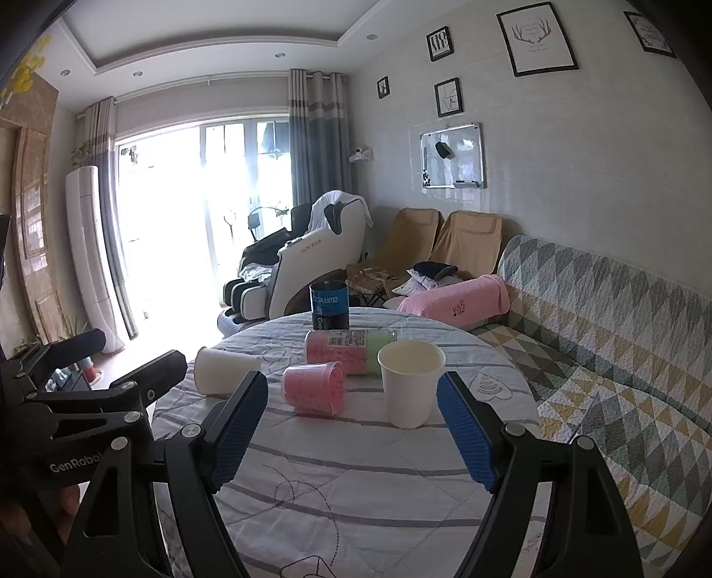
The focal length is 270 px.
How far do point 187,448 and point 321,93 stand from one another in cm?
326.3

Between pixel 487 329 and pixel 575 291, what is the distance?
18.48 inches

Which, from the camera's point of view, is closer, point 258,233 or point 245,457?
point 245,457

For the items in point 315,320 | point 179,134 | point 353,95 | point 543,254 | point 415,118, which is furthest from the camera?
point 353,95

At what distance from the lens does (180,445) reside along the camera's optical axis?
0.06m

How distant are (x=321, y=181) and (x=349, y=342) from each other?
8.750 feet

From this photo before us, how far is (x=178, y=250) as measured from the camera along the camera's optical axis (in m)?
2.44

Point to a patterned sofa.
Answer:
(623, 356)

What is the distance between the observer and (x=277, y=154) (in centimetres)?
260.9

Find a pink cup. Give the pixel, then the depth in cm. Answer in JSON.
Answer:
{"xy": [316, 387], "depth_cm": 30.2}

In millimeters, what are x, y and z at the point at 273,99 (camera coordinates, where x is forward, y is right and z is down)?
(2191, -817, -2149)

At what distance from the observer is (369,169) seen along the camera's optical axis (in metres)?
2.56

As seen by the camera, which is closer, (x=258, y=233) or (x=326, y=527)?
(x=326, y=527)

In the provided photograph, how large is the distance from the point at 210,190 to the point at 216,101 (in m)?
0.98

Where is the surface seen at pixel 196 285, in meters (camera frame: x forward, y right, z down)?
(2.636, -1.676, -0.217)

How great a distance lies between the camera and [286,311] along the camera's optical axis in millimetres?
1901

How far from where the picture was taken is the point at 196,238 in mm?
2507

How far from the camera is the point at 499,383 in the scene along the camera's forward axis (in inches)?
13.40

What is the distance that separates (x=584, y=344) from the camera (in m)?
0.84
